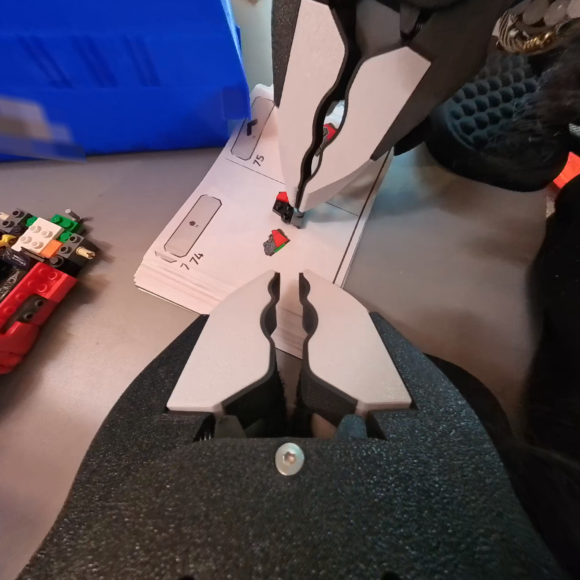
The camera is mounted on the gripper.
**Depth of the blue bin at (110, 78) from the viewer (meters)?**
around 0.137 m

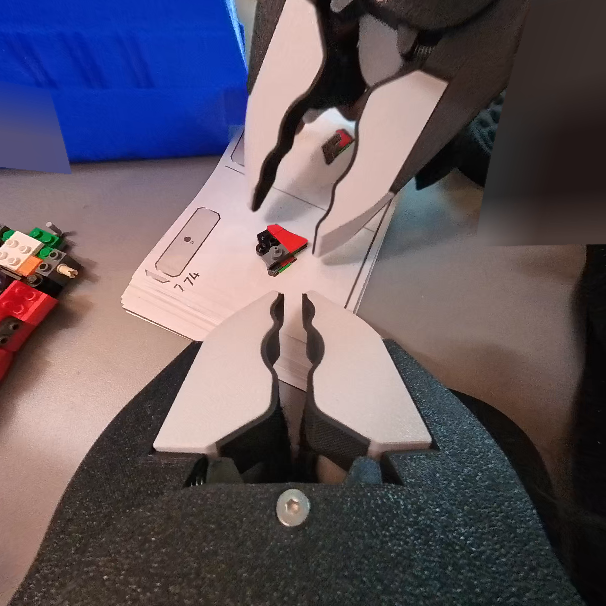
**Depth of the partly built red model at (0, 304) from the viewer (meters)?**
around 0.127 m

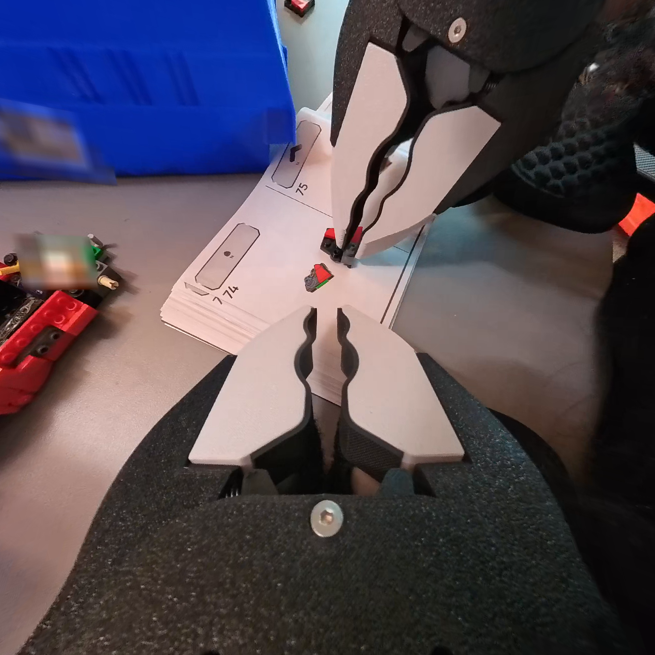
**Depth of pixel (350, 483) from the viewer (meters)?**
around 0.142 m

